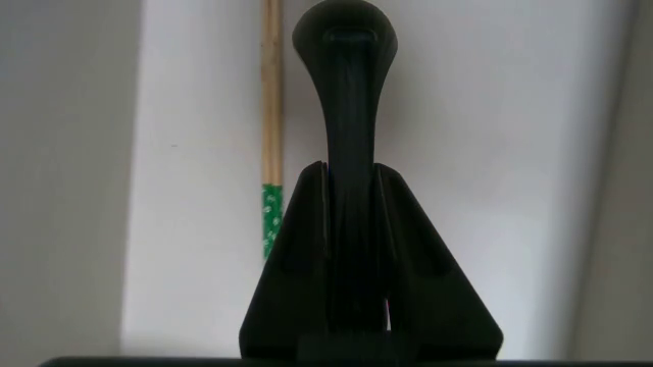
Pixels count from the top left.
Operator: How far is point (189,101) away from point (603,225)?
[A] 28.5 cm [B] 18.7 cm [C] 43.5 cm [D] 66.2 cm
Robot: A
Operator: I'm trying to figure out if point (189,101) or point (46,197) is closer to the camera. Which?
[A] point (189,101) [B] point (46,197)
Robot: B
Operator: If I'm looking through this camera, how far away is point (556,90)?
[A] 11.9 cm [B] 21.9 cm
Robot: B
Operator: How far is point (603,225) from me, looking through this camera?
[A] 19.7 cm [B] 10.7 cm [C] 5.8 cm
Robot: A
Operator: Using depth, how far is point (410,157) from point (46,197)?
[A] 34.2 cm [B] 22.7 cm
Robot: B
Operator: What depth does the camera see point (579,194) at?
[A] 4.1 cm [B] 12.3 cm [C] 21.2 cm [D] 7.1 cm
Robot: C
